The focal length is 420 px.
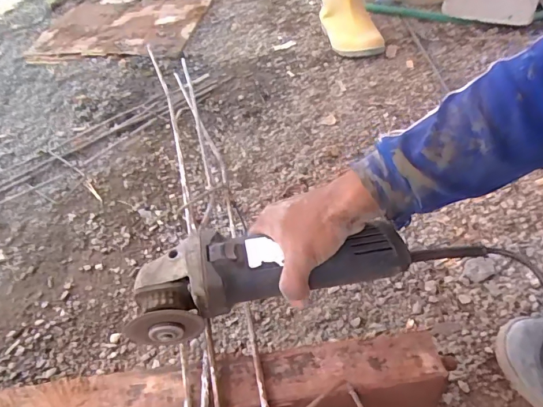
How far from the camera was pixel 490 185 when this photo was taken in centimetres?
37.2

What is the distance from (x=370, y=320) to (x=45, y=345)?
1.384ft

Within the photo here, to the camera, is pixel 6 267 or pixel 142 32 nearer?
pixel 6 267

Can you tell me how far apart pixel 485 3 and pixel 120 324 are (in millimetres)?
1059

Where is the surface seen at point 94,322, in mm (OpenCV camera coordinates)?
(-237, 160, 565)

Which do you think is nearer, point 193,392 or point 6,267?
point 193,392

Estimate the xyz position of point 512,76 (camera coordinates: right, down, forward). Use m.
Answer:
(0.185, -0.097, 0.331)

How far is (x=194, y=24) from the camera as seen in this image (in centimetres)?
118.4

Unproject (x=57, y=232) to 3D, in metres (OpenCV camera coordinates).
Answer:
(-0.348, 0.048, 0.686)

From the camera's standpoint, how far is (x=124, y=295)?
591mm

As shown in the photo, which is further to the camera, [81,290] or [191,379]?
[81,290]

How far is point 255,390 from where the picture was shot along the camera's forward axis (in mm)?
393

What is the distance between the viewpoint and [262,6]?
4.305 feet

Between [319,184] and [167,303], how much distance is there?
16.45 inches

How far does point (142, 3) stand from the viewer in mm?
1308

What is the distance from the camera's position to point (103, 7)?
130.6 centimetres

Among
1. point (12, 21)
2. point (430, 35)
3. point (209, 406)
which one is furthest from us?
point (12, 21)

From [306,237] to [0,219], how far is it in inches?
23.25

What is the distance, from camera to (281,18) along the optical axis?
48.31 inches

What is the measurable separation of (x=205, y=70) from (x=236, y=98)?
147 mm

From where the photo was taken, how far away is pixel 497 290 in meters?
0.553

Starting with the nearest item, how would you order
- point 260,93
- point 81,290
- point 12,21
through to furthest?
point 81,290 → point 260,93 → point 12,21

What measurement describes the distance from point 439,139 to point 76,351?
1.611ft
